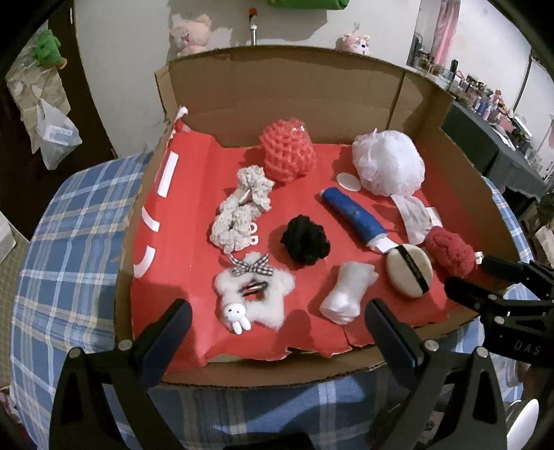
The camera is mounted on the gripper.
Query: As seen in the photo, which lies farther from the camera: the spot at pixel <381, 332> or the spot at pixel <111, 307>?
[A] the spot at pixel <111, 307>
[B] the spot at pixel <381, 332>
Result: [A] the spot at pixel <111, 307>
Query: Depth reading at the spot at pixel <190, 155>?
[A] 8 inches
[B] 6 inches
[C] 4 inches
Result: [A] 8 inches
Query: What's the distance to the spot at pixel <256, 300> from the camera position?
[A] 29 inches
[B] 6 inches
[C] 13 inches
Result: [B] 6 inches
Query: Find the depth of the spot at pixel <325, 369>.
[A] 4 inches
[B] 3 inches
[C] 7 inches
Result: [A] 4 inches
